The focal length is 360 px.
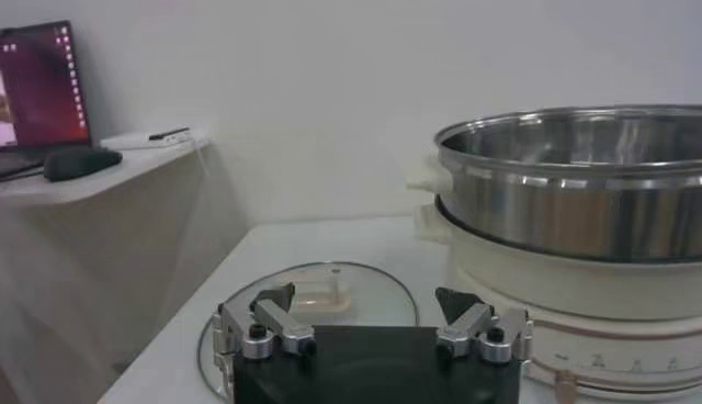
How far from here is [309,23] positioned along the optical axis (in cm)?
65.7

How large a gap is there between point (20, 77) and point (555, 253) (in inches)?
38.89

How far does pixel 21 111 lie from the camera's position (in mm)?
745

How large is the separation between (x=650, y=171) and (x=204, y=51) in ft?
2.387

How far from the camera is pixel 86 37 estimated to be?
28.41 inches

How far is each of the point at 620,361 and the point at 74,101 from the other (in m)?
0.963

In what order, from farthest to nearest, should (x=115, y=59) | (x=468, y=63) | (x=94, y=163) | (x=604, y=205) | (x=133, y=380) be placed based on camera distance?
(x=115, y=59), (x=468, y=63), (x=94, y=163), (x=133, y=380), (x=604, y=205)

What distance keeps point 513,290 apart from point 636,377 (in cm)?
11.9

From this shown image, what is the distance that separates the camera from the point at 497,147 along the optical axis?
487mm

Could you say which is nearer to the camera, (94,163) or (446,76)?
(94,163)

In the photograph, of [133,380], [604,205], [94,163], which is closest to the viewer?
[604,205]

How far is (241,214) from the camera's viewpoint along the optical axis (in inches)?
32.12

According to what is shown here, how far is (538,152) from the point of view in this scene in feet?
1.573

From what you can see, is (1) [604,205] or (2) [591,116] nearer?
(1) [604,205]

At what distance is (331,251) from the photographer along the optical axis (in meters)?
0.651

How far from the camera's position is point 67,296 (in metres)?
0.983

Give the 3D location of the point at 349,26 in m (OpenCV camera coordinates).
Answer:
(-0.006, -0.319, 0.650)

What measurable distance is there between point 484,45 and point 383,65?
17.9cm

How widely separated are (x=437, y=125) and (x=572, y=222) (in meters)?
0.451

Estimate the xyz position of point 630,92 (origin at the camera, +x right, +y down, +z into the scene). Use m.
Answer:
(0.481, -0.191, 0.618)

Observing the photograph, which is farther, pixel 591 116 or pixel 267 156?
pixel 267 156

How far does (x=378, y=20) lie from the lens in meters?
0.640

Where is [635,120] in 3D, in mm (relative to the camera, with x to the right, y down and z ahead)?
(335, -98, 422)
